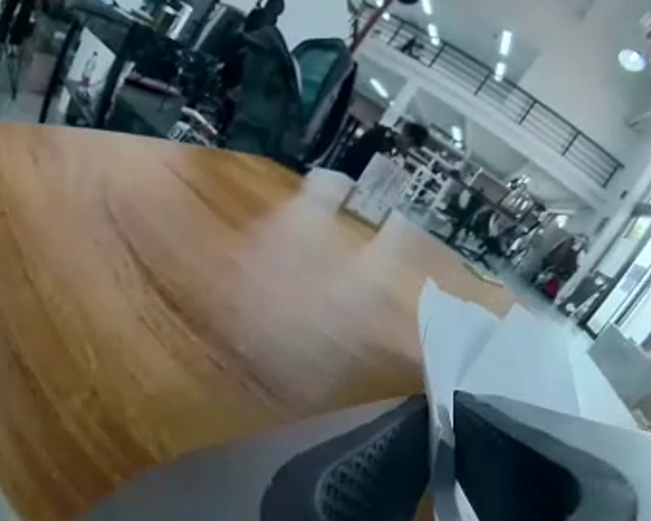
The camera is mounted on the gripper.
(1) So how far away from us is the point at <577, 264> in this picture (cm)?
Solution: The depth is 383.1 cm.
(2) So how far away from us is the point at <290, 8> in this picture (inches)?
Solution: Looks like 120.5 in.
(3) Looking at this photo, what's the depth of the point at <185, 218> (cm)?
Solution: About 29.1 cm.
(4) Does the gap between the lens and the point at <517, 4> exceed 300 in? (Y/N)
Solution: N
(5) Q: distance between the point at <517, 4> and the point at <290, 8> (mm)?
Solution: Around 4328 mm, point to point.
